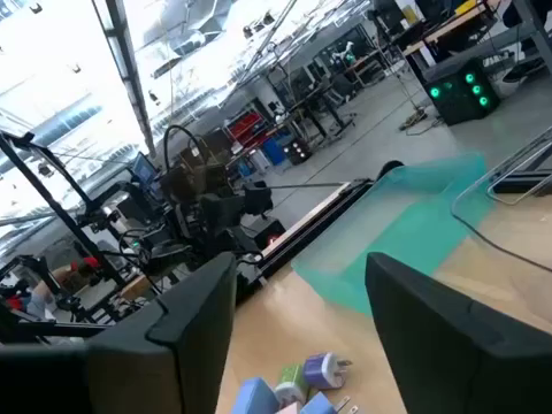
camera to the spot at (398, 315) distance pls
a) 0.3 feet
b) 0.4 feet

a

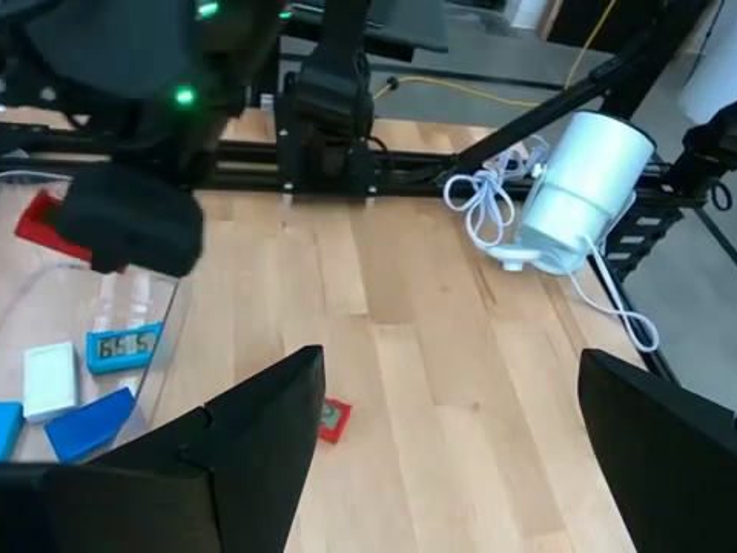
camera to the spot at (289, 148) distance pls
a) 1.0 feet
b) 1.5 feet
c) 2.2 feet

c

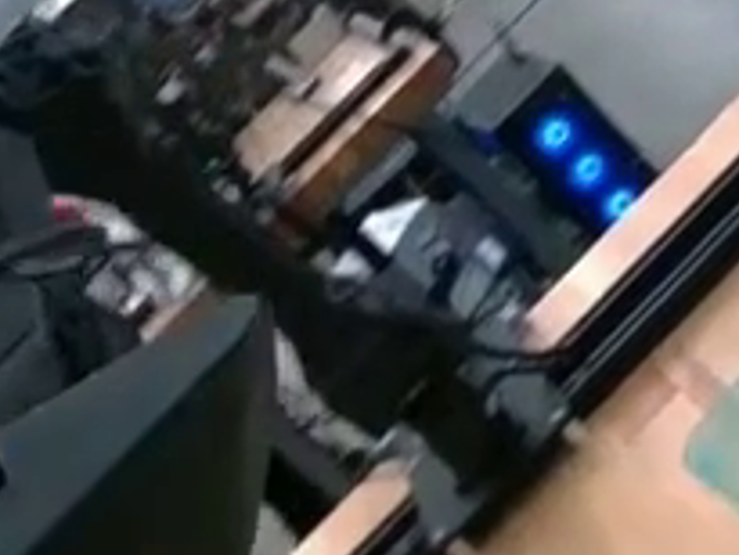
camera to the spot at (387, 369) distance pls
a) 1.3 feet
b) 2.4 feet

b

